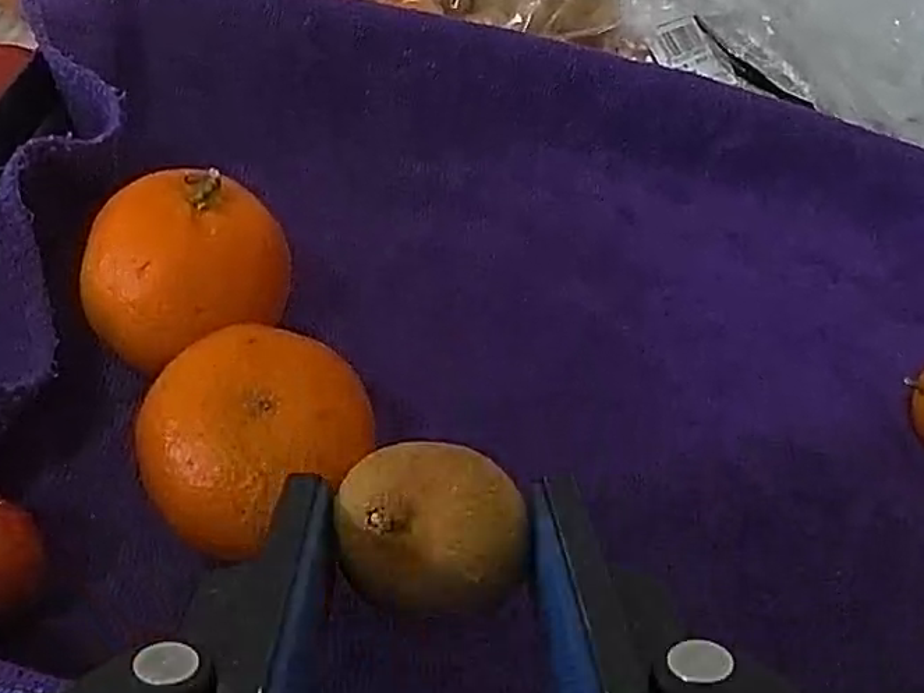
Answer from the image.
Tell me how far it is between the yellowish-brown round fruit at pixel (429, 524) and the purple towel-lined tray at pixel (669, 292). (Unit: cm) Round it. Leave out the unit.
14

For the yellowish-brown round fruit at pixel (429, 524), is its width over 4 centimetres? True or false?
False

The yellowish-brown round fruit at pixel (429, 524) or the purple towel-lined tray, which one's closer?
yellowish-brown round fruit

